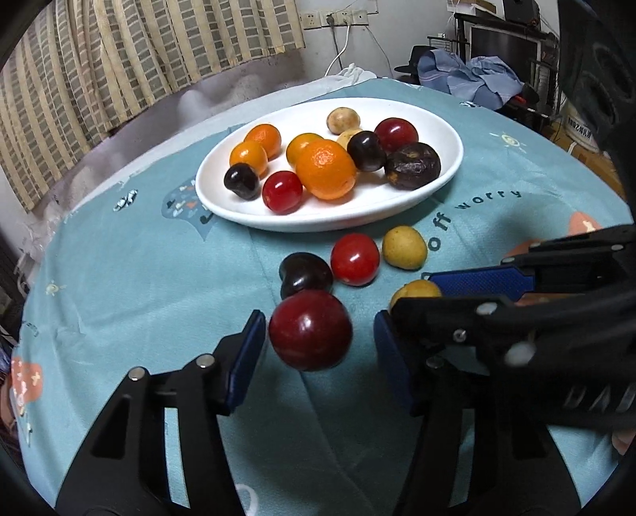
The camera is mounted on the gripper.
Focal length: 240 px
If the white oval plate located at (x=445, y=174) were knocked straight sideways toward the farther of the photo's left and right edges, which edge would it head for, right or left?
left
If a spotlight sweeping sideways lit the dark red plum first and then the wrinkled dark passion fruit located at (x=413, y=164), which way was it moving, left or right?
right
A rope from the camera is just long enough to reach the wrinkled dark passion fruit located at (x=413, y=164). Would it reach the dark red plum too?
yes
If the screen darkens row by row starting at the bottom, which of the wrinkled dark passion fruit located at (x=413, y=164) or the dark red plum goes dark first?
the dark red plum
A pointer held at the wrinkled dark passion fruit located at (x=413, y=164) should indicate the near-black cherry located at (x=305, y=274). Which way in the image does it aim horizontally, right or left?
left
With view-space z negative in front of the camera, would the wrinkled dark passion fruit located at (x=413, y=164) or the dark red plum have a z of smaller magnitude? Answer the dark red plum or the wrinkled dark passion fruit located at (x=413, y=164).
the dark red plum
